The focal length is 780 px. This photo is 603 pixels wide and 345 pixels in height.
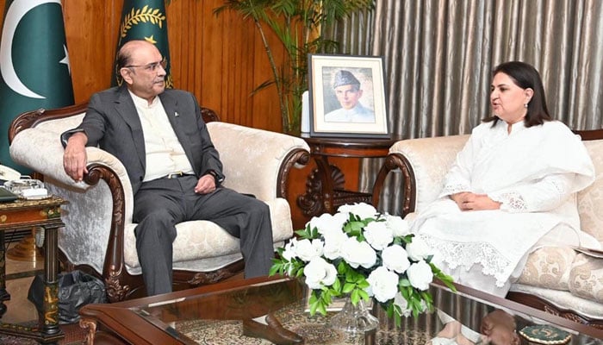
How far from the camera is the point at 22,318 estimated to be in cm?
352

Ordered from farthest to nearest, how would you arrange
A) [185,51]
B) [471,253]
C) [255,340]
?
[185,51] → [471,253] → [255,340]

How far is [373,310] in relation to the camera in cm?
239

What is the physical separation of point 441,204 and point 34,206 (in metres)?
1.79

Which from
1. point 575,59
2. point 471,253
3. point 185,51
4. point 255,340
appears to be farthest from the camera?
point 185,51

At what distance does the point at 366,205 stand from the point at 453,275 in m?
1.24

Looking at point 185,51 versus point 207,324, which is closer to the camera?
point 207,324

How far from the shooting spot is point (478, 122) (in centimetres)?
494

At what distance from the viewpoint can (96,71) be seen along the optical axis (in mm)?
4988

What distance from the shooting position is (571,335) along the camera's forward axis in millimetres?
2207

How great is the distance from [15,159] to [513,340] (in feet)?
8.20

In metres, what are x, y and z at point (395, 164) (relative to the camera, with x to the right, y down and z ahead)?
(0.48, -0.04, 3.94)

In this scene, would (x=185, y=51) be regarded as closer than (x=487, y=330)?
No

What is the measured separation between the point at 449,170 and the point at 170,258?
1.49 meters

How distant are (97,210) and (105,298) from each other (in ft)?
1.28

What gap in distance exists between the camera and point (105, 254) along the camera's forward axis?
11.0 ft

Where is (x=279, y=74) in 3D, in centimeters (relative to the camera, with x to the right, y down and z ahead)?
(-17, -75, 599)

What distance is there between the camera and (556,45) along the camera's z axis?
14.8 ft

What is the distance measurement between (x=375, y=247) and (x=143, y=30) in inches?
117

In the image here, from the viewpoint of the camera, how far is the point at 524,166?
11.7 ft

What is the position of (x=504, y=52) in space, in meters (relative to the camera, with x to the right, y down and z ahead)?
(1.25, -0.74, 4.80)

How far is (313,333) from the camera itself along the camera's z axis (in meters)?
2.20

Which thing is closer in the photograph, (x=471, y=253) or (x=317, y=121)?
(x=471, y=253)
